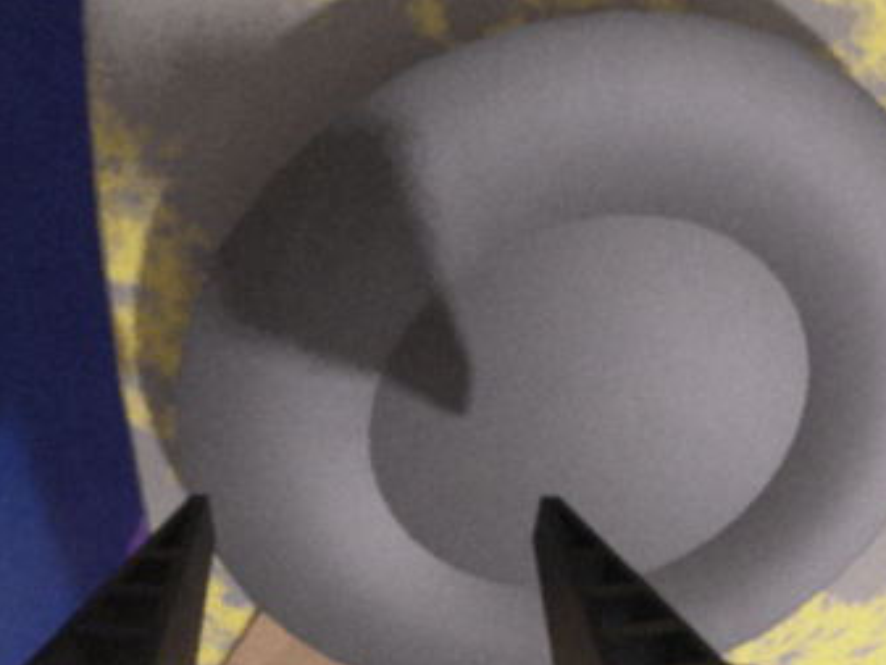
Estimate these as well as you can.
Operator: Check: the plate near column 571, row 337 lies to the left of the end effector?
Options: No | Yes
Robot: No
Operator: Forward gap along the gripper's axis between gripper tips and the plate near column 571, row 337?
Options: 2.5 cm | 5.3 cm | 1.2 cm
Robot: 2.5 cm
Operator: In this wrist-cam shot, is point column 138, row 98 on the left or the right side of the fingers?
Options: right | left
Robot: left
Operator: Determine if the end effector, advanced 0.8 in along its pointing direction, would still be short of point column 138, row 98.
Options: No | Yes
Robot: Yes
